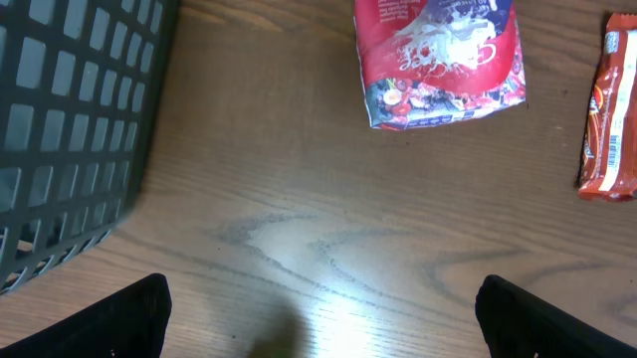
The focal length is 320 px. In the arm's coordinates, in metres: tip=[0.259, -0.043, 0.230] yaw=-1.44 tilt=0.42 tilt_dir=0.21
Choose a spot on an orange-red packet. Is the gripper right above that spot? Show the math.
Orange-red packet: pixel (609, 167)
Going straight down, the gripper lands at: (327, 203)
Error right in the image ≈ 0.272 m
Error up in the image ≈ 0.041 m
Image right, in the arm's axes = (cos(yaw), sin(yaw)) = (cos(-1.44), sin(-1.44)) = (0.130, -0.991)
Image up, in the arm's axes = (-sin(yaw), cos(yaw)) = (0.991, 0.130)
Move = error right × image right + error up × image up = 0.272 × (0.130, -0.991) + 0.041 × (0.991, 0.130) = (0.076, -0.264) m
Goal = tip + move = (0.259, -0.043) + (0.076, -0.264) = (0.335, -0.307) m
Distance to move = √(0.076² + (-0.264)²) = 0.275 m
Lined up (within 0.02 m)? 0.275 ≥ 0.02, so no
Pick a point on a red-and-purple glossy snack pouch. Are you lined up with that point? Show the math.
Red-and-purple glossy snack pouch: pixel (441, 50)
Going straight down, the gripper lands at: (327, 203)
Error right in the image ≈ 0.092 m
Error up in the image ≈ 0.134 m
Image right, in the arm's axes = (cos(yaw), sin(yaw)) = (cos(-1.44), sin(-1.44)) = (0.130, -0.991)
Image up, in the arm's axes = (-sin(yaw), cos(yaw)) = (0.991, 0.130)
Move = error right × image right + error up × image up = 0.092 × (0.130, -0.991) + 0.134 × (0.991, 0.130) = (0.145, -0.074) m
Goal = tip + move = (0.259, -0.043) + (0.145, -0.074) = (0.404, -0.117) m
Distance to move = √(0.145² + (-0.074)²) = 0.163 m
Lined up (within 0.02 m)? 0.163 ≥ 0.02, so no
